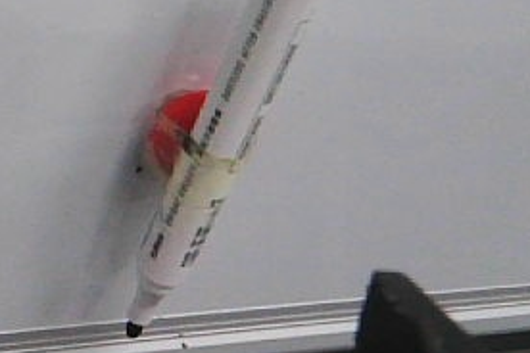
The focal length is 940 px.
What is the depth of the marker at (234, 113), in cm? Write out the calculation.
Actual size ≈ 1.4 cm
Endpoints: (206, 100), (260, 125)
Size in the image = sqrt((260 - 206)^2 + (125 - 100)^2) = 60 px
Distance = focal length * actual size / size in the image = 940 * 1.4 / 60 = 21.9 cm
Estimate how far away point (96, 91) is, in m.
0.245
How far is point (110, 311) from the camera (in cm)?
29.4
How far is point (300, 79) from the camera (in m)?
0.260
